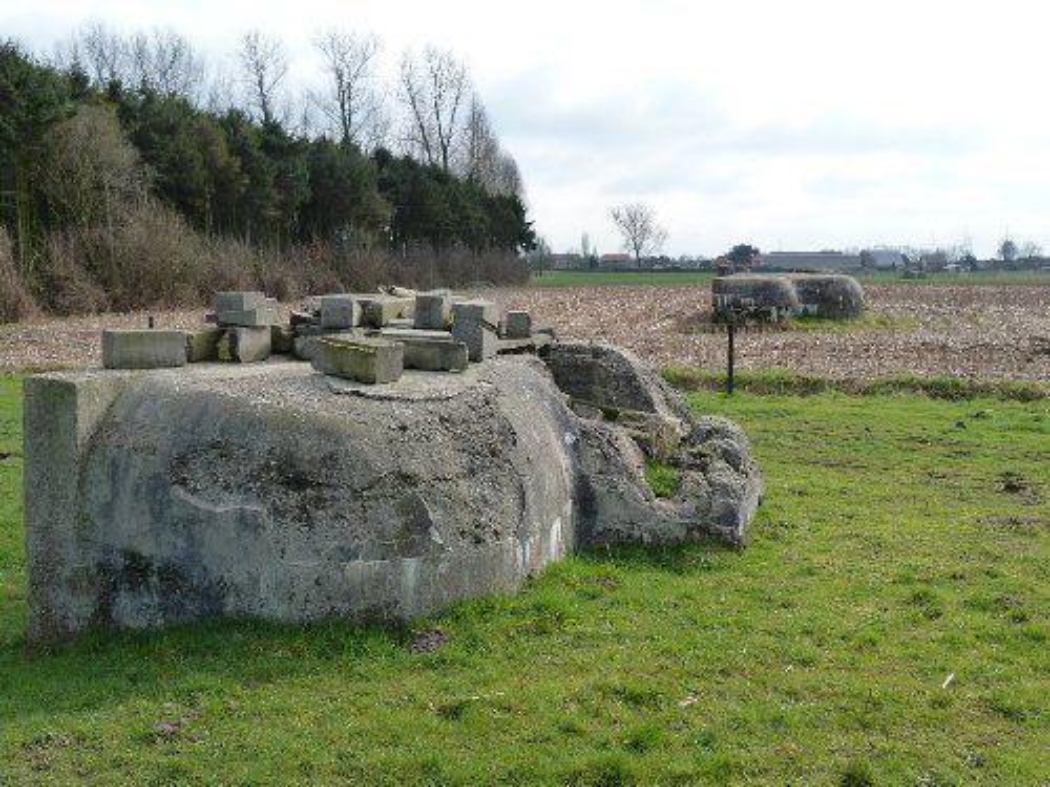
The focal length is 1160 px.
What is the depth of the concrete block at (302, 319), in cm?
1091.4
